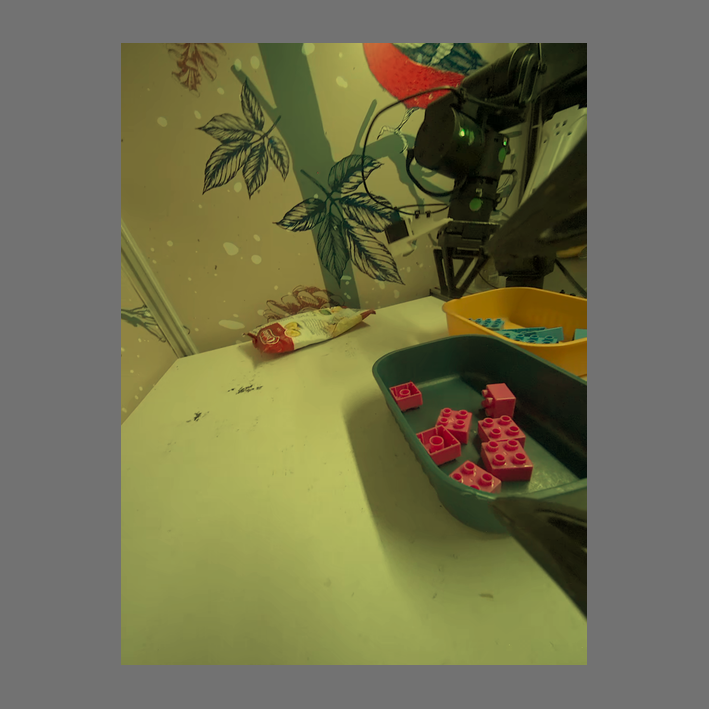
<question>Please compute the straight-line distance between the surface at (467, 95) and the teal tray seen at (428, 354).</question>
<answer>~295 millimetres</answer>
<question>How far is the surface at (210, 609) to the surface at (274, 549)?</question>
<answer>~56 millimetres</answer>
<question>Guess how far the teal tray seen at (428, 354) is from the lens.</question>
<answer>~379 millimetres</answer>
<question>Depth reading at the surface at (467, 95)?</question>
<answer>~325 millimetres</answer>
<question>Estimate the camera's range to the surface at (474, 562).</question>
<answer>~183 millimetres</answer>
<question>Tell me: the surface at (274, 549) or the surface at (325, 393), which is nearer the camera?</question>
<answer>The surface at (274, 549)</answer>
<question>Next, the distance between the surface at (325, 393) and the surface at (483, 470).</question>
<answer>~254 millimetres</answer>
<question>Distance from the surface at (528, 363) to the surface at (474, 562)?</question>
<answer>~212 millimetres</answer>
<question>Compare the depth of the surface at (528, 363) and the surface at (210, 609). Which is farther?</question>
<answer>The surface at (528, 363)</answer>
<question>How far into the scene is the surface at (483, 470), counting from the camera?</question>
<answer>~227 millimetres</answer>
